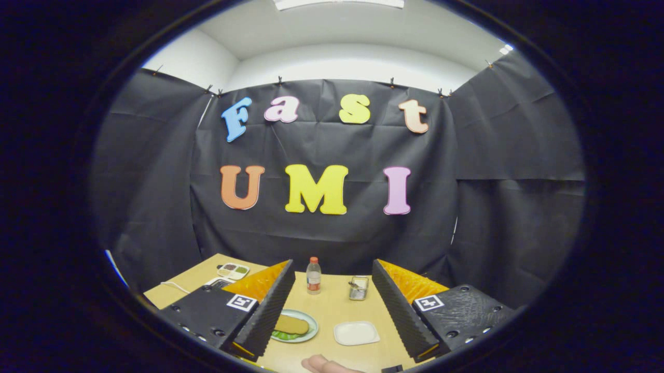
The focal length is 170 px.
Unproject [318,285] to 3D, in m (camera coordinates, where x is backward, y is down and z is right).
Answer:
(-0.597, 0.466, -0.080)

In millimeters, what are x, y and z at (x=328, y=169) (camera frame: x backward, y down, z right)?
(-936, -134, -47)

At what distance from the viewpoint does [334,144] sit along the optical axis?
0.932 meters

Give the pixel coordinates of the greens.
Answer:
(282, 335)

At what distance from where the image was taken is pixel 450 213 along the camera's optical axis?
0.866 meters

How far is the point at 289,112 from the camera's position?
92.5 cm

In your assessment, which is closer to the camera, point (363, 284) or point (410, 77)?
point (363, 284)

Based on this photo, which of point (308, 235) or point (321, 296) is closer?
point (321, 296)

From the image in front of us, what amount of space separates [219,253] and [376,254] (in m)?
1.086

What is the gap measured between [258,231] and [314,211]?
0.394 metres

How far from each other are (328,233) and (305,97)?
39.63 inches

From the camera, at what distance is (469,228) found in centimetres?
70.1

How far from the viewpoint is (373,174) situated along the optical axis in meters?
0.928

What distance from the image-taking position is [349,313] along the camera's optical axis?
0.477 m

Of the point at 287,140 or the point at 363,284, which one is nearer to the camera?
the point at 363,284

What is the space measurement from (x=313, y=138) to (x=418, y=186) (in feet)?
2.307

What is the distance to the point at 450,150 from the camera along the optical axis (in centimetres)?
86.3

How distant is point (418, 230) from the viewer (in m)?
0.925
